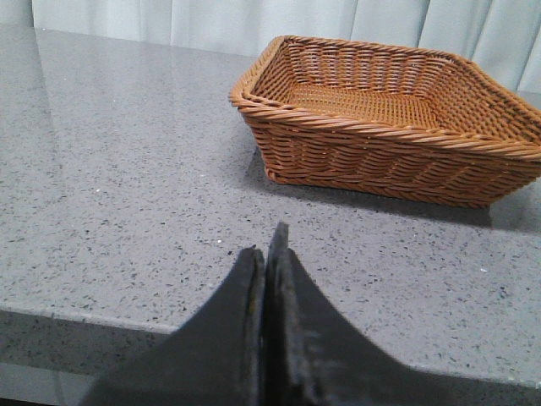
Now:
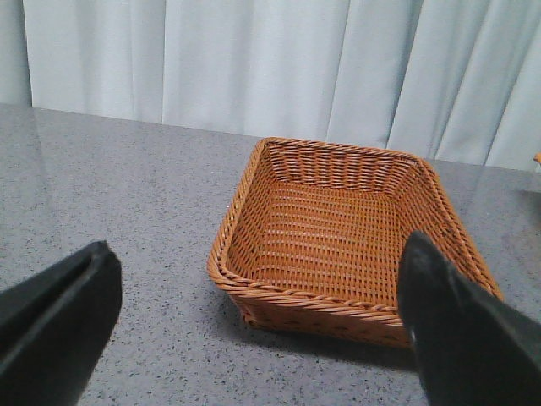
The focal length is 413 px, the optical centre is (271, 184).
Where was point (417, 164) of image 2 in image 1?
[452, 60]
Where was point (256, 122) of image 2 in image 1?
hidden
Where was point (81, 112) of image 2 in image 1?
[85, 33]
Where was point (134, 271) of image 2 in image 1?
[144, 138]
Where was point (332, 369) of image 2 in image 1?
[373, 217]
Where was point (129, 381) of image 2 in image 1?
[139, 214]
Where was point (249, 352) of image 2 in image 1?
[277, 200]
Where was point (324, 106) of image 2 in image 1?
[345, 24]
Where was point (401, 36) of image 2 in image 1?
out of view
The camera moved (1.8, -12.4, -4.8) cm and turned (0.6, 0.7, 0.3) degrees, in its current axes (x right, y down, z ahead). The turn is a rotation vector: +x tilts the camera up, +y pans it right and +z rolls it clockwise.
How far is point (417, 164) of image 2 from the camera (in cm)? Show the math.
Same point in image 1: (452, 60)
Lens distortion: small
With the camera's turn undone = (452, 60) rotated by (-0.6, -0.7, -0.3) degrees = (445, 64)
Disparity in y = 64 - 164 = -100 px
Pixels from centre = 64 - 184 = -120 px
Depth = (focal length * move down - pixels from centre * move ahead) / disparity = (413 * (-12.4) - (-120) * (-4.8)) / (-100) = (-5121.2 - 576) / (-100) = -5697.2 / (-100) = 57.0 cm
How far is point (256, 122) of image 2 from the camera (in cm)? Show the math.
Same point in image 1: hidden, so can't triangulate
Depth ≈ 79.4 cm
